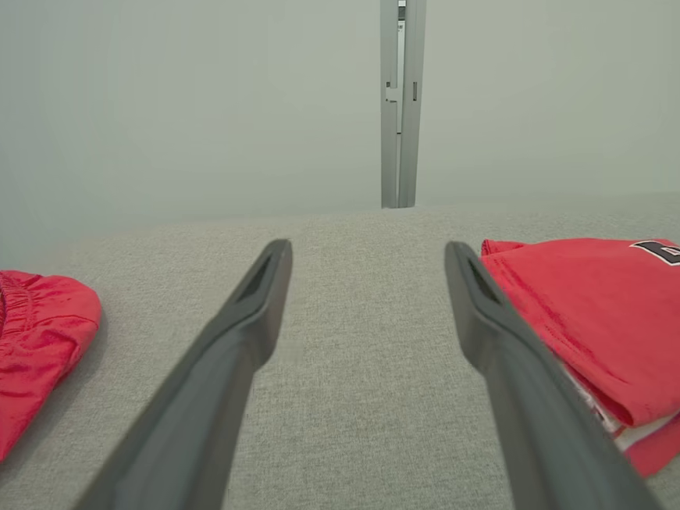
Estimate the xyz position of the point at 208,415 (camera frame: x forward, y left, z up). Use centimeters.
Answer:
(6.5, 2.2, -2.7)

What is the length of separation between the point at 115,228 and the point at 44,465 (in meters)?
0.710

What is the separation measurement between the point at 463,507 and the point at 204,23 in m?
0.767

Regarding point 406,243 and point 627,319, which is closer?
point 627,319

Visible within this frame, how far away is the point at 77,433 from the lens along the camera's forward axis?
0.248m

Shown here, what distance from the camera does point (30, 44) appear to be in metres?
0.650

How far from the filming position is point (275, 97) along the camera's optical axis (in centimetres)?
72.0

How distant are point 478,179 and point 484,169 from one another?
2.3cm

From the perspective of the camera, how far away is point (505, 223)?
0.456 metres

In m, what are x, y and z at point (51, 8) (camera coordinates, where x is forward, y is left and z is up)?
(0.623, 0.500, 0.426)

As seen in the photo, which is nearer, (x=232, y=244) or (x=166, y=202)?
(x=232, y=244)

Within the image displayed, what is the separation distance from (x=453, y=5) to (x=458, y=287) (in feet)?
2.432

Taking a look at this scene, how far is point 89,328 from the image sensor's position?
29.1cm

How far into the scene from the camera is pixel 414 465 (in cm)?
22.1

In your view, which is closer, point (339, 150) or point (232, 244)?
point (232, 244)

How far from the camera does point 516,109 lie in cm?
75.1

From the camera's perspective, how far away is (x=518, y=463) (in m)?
0.067

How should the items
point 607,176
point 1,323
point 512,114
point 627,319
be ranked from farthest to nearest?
point 607,176 → point 512,114 → point 1,323 → point 627,319

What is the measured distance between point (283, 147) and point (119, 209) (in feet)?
1.263

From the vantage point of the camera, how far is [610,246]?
0.322 meters

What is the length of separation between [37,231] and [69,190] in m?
0.140

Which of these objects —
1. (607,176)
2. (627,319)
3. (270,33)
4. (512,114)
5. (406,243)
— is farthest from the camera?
(607,176)

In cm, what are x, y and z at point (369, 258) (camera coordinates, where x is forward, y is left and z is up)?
(39.6, -3.1, -0.3)
